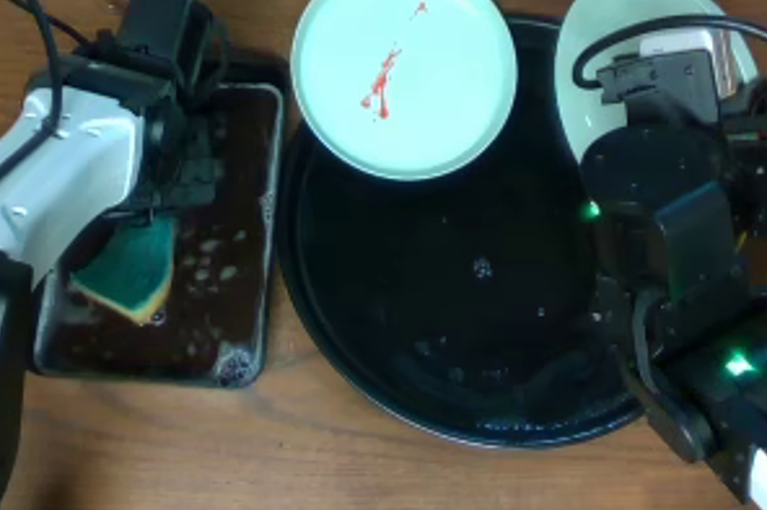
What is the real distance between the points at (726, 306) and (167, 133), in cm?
31.5
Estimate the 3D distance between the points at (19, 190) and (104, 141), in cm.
7.8
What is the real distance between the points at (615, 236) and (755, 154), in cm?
11.8
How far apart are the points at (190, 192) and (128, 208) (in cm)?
4.5
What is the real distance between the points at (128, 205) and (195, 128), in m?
0.074
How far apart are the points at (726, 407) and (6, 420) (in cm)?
32.1
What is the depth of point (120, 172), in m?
0.638
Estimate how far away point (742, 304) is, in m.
0.588
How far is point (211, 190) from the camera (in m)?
0.845
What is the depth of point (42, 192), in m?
0.552
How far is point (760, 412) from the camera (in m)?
0.533
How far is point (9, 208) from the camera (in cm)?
53.2
